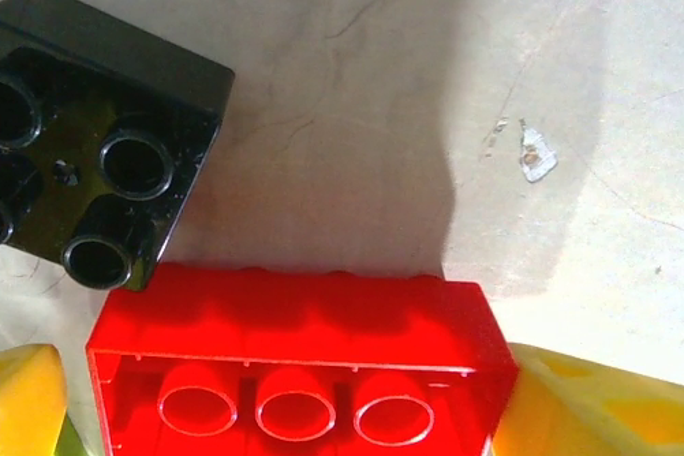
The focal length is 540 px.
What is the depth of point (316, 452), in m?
0.093
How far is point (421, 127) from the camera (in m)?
0.086
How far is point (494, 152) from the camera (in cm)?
8.7
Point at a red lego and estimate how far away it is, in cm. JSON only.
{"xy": [249, 374], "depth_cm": 9.2}
